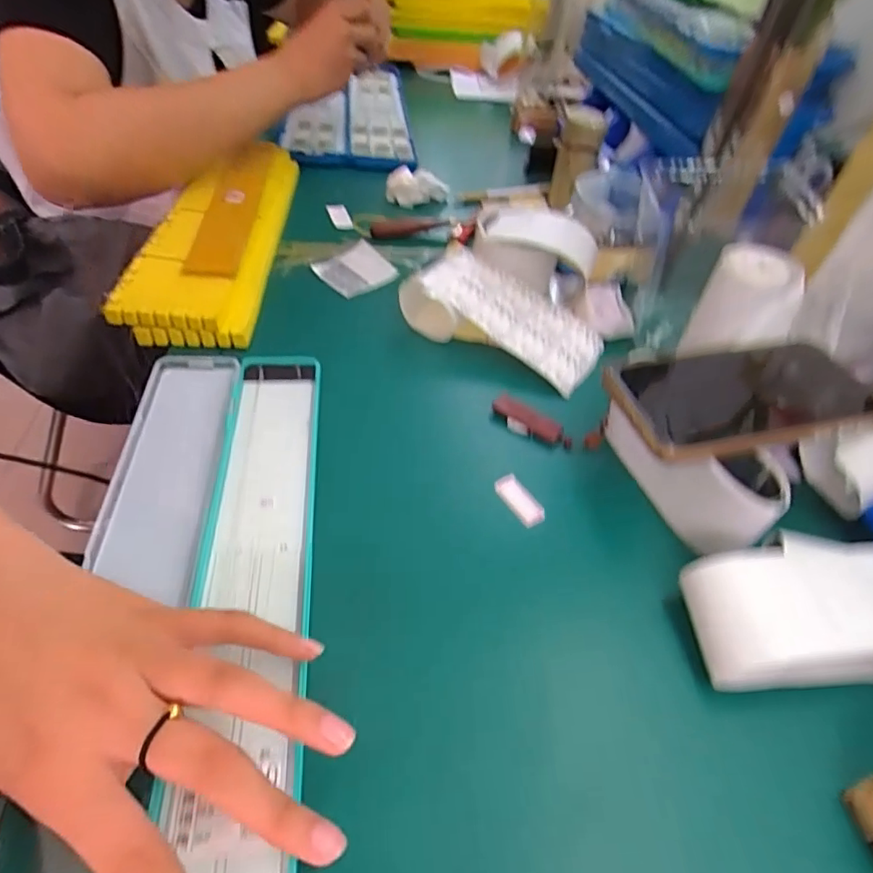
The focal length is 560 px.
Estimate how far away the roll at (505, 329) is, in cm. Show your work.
Edges: (413, 274), (586, 377)
True span ~ 16.4 cm
Span in the image = sqrt((586 - 413)**2 + (377 - 274)**2) = 201 px
Depth = focal length * true span / span in the image = 560 * 16.4 / 201 = 45.7 cm
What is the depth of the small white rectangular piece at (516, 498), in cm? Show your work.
Edges: (499, 478), (540, 523)
True span ~ 3.7 cm
Span in the image = sqrt((540 - 499)**2 + (523 - 478)**2) = 61 px
Depth = focal length * true span / span in the image = 560 * 3.7 / 61 = 34.0 cm
